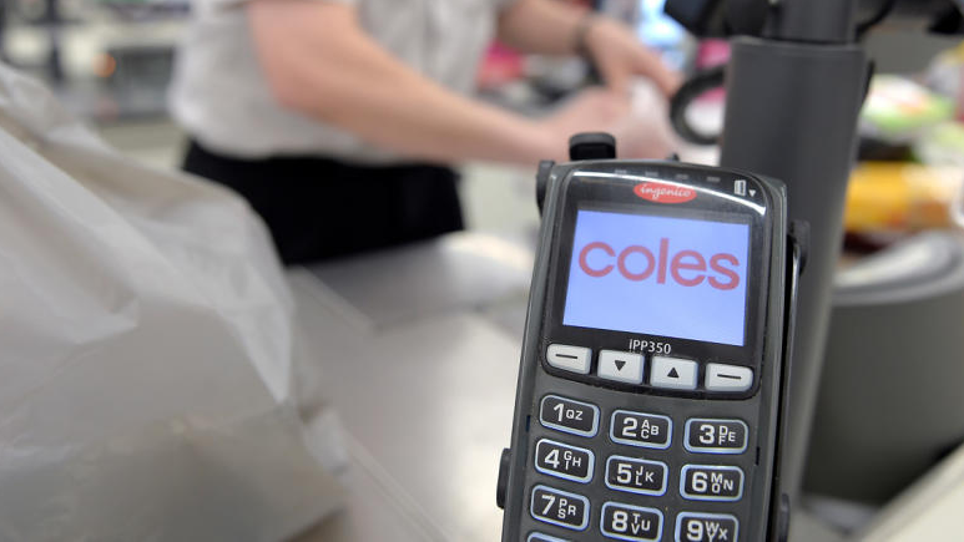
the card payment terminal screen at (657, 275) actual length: 5.7 centimeters
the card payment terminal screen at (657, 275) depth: 30.9 centimeters
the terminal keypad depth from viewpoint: 29.5 centimeters
